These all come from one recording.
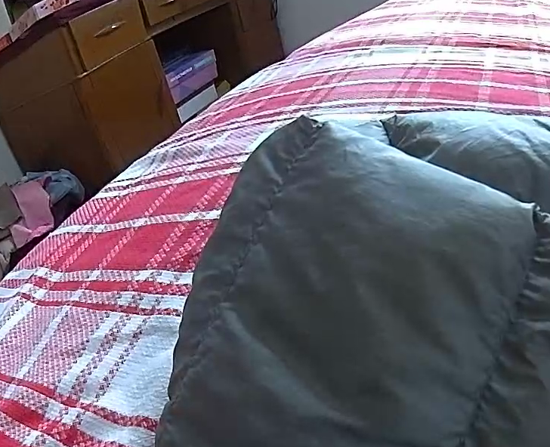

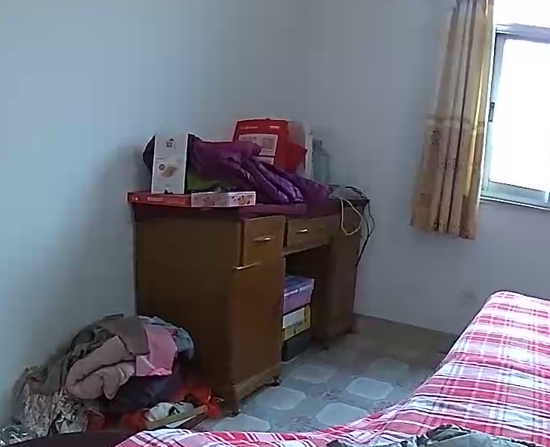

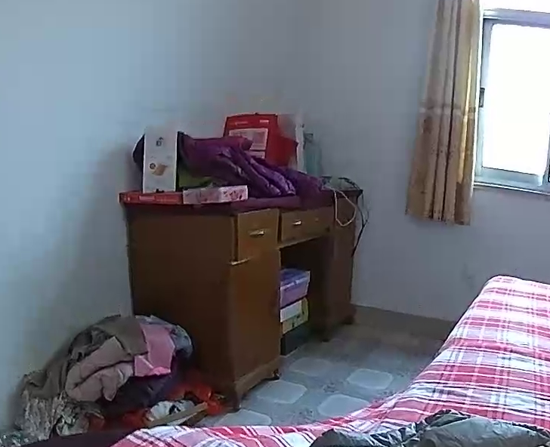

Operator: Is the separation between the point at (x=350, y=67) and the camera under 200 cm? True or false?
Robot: false
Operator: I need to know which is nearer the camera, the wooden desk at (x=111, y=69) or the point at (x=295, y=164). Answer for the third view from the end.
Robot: the point at (x=295, y=164)
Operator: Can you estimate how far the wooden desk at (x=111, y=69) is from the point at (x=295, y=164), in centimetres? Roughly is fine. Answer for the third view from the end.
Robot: around 137 cm
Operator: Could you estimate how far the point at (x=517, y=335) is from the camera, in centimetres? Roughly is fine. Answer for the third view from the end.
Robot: around 8 cm
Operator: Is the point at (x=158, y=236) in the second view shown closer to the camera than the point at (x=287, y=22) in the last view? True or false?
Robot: true
